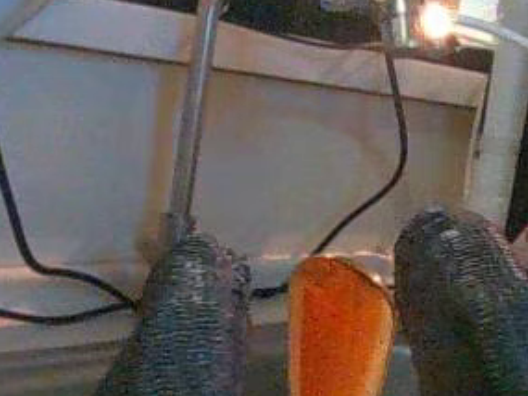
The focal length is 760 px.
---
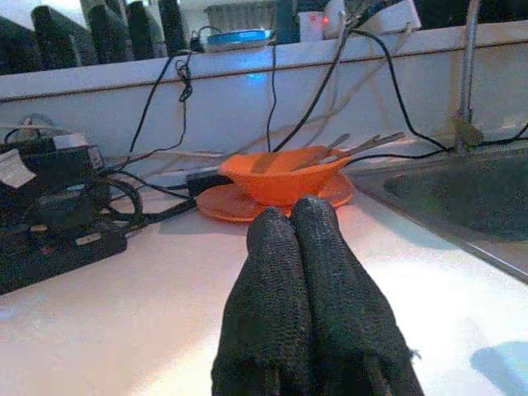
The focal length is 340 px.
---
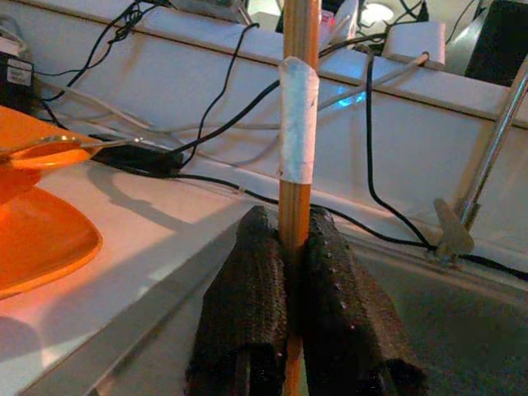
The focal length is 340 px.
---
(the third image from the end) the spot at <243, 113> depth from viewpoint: 64 centimetres
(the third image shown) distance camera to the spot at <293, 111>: 8 centimetres
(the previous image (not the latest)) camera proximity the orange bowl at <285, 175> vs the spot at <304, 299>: the spot at <304, 299>
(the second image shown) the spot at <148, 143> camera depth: 61 centimetres
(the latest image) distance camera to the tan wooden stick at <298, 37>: 7 centimetres
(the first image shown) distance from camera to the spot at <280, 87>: 66 centimetres
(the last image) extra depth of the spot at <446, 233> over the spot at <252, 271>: 34 centimetres
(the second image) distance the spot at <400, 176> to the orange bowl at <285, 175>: 27 centimetres
